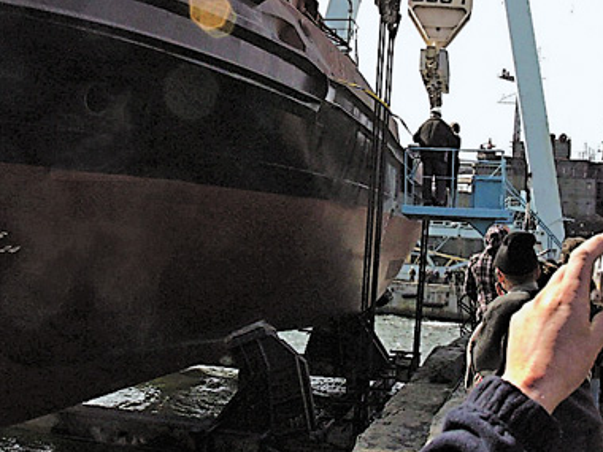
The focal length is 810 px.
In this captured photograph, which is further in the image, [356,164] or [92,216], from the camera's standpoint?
[356,164]

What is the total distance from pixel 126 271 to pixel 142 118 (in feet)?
3.22

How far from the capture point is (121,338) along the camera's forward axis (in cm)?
545

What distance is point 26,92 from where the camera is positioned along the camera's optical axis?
4.50 m

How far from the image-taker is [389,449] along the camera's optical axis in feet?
15.4

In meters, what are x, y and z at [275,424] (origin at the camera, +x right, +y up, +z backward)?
(-0.19, -1.47, -6.35)

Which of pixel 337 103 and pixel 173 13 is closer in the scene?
pixel 173 13

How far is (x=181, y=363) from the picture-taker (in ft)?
21.1

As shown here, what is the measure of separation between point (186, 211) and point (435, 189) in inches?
276

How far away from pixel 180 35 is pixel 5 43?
1.03 m

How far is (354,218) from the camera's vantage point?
26.9 ft

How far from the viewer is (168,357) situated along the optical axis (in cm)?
606

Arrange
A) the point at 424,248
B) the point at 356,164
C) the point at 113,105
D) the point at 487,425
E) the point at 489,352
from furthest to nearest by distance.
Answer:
the point at 356,164
the point at 424,248
the point at 113,105
the point at 489,352
the point at 487,425

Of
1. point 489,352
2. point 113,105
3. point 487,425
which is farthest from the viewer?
point 113,105

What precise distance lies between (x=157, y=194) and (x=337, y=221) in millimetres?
2702

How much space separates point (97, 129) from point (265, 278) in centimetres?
219

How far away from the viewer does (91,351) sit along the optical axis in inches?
214

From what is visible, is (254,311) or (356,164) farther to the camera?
(356,164)

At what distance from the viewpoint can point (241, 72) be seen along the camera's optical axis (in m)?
5.31

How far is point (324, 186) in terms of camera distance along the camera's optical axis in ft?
22.9

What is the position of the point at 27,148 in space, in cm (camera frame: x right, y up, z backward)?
(-155, 45, -462)

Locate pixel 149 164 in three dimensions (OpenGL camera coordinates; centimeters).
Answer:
(-94, 39, -507)

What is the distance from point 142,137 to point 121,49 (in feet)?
1.90
